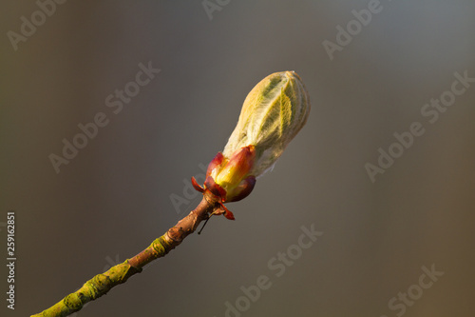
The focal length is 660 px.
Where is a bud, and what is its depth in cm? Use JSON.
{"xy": [258, 136], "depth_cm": 16.8}
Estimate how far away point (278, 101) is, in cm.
16.5
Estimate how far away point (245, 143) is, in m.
0.171
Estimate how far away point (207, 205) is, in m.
0.160
